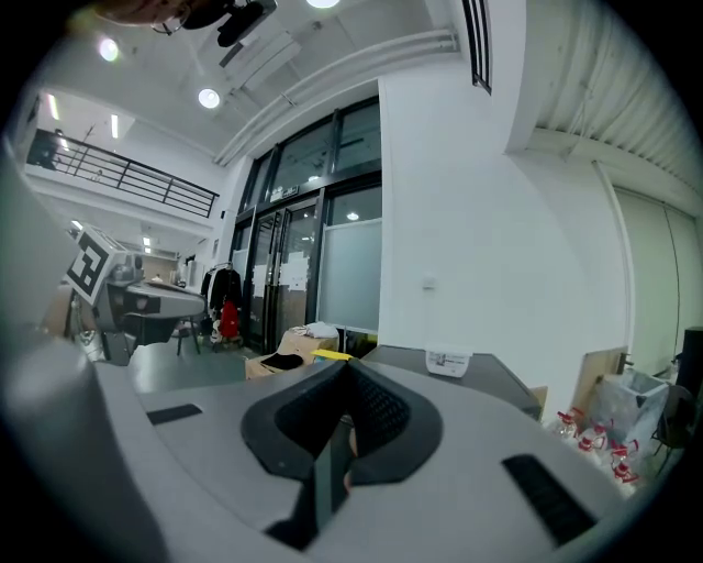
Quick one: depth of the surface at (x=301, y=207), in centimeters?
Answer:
Maybe 232.1cm.
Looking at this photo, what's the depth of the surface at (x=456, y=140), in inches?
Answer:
It's about 43.6in away.
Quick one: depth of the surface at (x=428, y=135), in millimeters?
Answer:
Maybe 1232mm.
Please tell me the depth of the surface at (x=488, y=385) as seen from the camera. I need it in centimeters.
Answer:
Maybe 37.0cm.
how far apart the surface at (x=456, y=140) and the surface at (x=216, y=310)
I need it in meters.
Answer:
Roughly 3.884m.
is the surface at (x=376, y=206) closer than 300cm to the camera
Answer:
yes
